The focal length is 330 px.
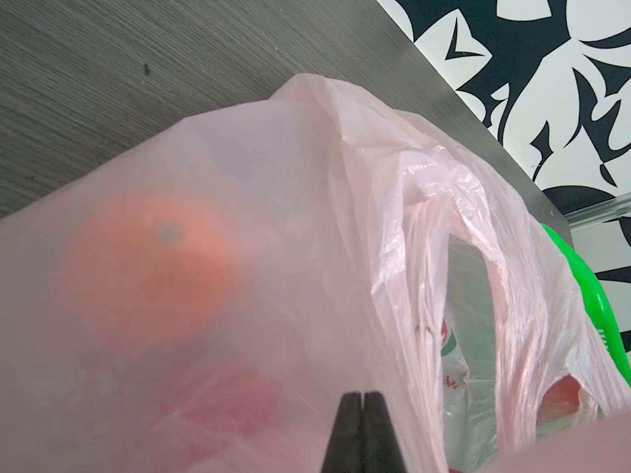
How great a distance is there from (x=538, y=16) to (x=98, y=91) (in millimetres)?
597

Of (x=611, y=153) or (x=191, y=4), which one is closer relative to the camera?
(x=191, y=4)

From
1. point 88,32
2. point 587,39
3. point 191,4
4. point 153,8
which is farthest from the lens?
point 587,39

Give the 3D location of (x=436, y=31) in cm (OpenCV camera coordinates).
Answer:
(20.4, -32.1, 51.9)

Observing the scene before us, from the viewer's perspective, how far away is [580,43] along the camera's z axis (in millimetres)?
487

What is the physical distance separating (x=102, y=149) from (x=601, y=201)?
3.362 ft

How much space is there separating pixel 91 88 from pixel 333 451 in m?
0.231

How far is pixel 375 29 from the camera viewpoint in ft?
1.449

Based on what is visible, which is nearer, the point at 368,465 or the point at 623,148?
the point at 368,465

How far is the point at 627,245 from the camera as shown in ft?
2.327

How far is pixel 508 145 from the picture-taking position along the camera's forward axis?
2.224 feet

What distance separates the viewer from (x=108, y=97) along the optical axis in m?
0.217

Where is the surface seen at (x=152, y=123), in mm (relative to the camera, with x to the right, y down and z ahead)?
(-103, -69, 229)

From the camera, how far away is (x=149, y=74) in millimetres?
236

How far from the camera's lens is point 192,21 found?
0.268 metres

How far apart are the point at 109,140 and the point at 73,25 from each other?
0.231 ft

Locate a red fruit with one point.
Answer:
[233,404]

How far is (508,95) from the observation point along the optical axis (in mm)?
586
